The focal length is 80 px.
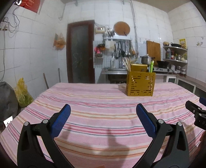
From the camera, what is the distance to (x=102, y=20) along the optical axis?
1380 millimetres

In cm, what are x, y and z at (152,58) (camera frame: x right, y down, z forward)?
(89.5, -42.6, 119.2)

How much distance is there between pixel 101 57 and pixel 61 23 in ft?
4.702

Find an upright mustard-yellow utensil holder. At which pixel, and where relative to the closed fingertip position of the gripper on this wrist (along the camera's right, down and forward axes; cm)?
[140,84], offset (19.2, -2.6, 24.3)

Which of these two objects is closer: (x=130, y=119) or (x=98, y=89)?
(x=130, y=119)

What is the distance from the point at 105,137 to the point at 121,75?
107.7 cm

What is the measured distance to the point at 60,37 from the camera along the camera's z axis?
4.641ft

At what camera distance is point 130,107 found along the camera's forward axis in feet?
0.972

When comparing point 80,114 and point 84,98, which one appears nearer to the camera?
point 80,114

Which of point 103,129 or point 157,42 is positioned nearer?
point 103,129

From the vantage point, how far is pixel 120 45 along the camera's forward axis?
4.880 feet

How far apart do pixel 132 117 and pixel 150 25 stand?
2.190 meters

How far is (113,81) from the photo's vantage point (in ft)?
4.115

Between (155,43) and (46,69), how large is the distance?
8.091ft

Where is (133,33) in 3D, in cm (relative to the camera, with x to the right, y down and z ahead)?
(69.2, -108.3, 145.0)

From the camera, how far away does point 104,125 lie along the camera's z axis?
211 mm

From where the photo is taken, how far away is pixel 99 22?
4.581ft

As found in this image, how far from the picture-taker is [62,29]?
1.437 m
